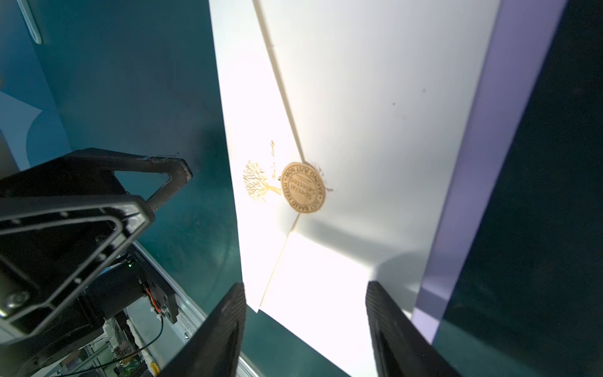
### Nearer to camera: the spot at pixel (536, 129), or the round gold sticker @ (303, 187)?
The spot at pixel (536, 129).

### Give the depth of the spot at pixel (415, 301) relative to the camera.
92 millimeters.

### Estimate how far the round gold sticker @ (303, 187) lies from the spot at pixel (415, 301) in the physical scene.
68 millimeters.

